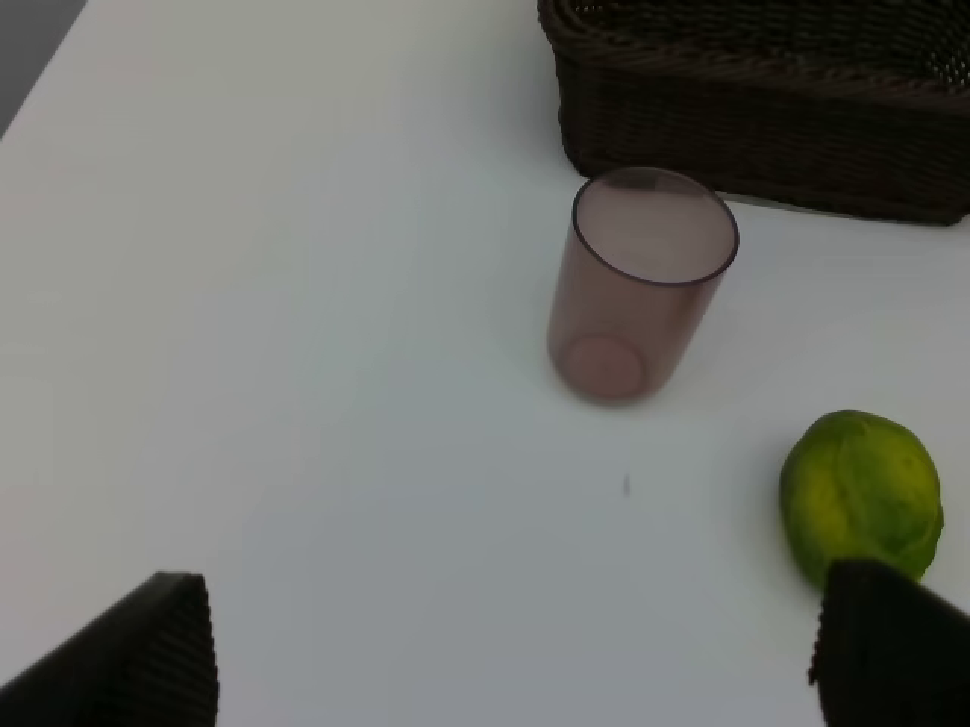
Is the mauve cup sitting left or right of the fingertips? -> right
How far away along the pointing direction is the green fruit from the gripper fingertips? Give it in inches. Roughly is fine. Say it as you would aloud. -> eight inches
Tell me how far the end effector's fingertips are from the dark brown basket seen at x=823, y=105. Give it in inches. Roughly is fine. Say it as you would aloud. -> sixteen inches
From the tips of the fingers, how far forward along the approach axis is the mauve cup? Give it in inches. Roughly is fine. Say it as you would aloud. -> eleven inches
